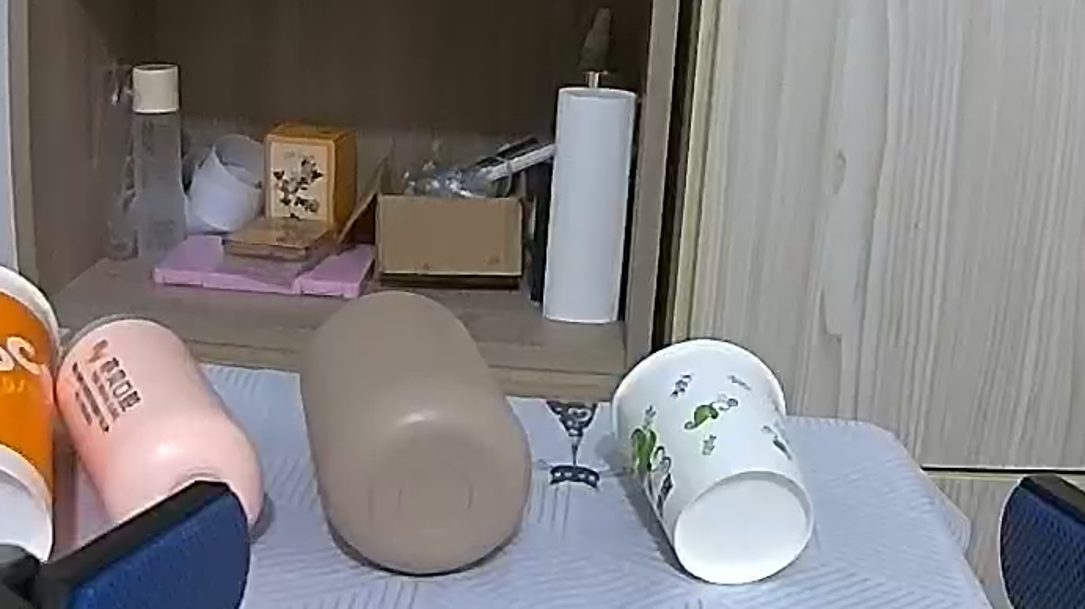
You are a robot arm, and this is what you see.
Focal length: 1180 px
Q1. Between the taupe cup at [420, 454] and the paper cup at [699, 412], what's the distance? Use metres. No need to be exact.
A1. Approximately 0.11 meters

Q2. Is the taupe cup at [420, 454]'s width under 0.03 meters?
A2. No

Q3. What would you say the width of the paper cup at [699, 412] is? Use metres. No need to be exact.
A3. Approximately 0.06 meters

